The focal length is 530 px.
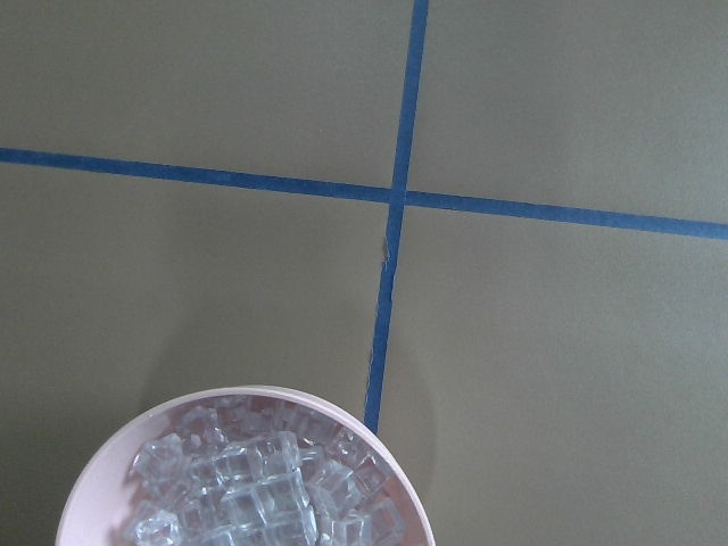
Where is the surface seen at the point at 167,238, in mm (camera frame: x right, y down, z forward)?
(-139, -23, 371)

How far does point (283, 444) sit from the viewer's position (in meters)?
0.308

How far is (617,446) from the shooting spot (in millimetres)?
360

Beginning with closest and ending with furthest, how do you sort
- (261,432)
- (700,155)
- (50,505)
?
(261,432) < (700,155) < (50,505)

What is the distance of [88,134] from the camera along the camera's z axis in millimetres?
371

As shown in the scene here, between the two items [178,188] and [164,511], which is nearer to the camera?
[164,511]

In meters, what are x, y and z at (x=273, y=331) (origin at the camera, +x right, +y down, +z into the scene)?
(-0.064, 0.042, 0.369)

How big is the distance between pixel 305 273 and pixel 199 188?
95 millimetres

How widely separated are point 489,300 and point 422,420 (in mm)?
95

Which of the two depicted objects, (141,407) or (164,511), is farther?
(141,407)

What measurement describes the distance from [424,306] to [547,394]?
103mm

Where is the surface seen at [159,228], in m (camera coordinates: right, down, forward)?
(-0.145, -0.031, 0.371)

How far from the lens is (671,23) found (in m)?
0.352

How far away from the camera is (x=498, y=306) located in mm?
362

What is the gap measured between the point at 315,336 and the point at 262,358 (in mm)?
41

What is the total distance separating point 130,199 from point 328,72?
0.165 metres

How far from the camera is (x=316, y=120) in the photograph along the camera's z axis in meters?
0.364

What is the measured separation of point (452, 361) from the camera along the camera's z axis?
364mm

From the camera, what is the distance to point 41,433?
378mm

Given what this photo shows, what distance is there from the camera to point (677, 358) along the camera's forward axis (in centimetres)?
35.7

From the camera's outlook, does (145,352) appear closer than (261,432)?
No

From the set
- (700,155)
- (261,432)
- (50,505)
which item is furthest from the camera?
(50,505)

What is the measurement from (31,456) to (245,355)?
174 millimetres
